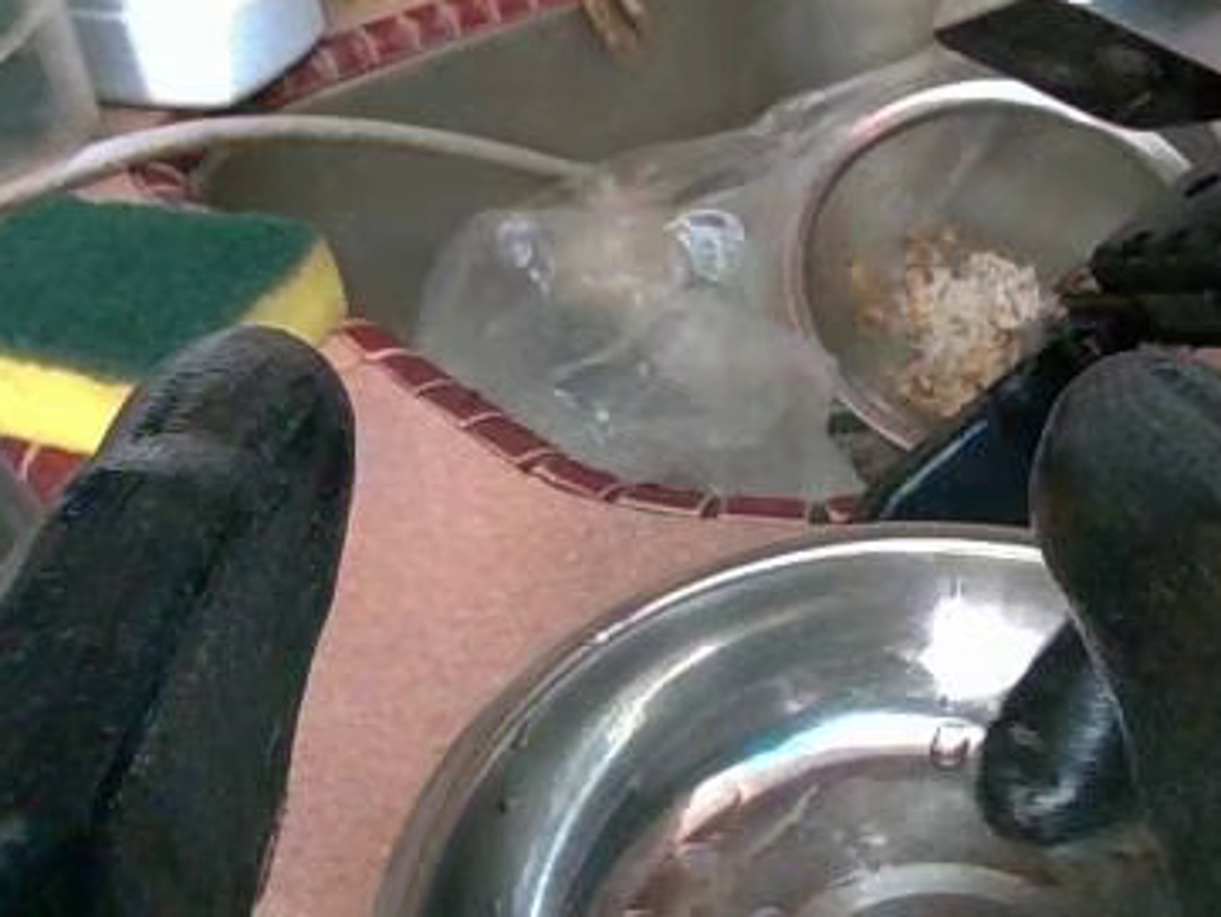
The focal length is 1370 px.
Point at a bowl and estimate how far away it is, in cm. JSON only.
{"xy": [962, 170], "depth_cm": 56.9}
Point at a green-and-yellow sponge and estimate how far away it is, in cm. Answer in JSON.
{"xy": [35, 323], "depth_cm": 31.1}
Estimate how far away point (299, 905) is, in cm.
20.1
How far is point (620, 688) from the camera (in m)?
0.20
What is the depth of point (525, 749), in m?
0.19
